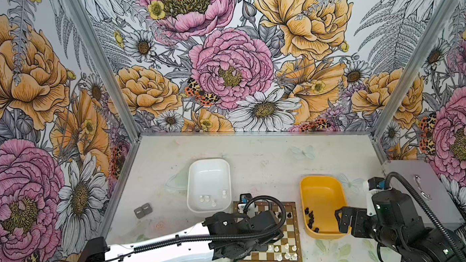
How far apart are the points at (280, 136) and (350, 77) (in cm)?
41.3
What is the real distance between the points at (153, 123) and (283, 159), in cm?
66.0
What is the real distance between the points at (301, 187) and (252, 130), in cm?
43.6
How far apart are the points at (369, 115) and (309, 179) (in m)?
0.503
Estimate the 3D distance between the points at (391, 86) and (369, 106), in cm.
11.8
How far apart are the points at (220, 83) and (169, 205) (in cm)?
54.6
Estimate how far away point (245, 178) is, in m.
1.080
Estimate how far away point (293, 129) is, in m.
1.289
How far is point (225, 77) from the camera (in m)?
1.059
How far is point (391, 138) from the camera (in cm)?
118.4
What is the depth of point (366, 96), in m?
1.135
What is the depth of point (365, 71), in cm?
103.8
